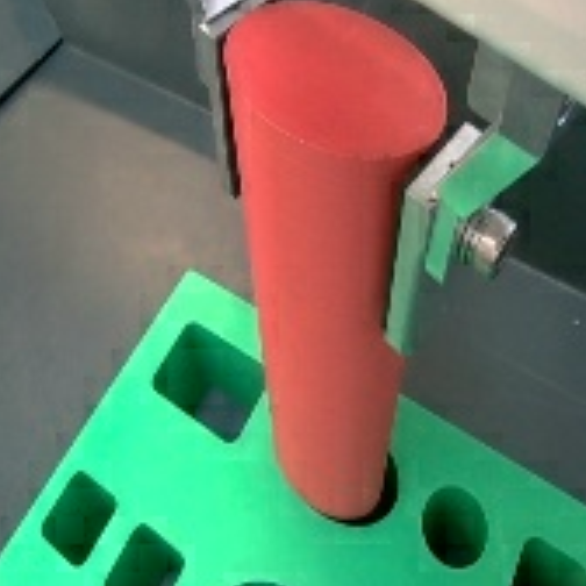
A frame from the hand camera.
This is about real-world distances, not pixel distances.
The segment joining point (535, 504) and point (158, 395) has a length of 174mm.
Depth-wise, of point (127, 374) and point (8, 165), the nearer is point (127, 374).
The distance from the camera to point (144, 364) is 273mm.
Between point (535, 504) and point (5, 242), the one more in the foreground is point (535, 504).
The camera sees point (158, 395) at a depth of 264mm.
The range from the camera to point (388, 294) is 143mm.
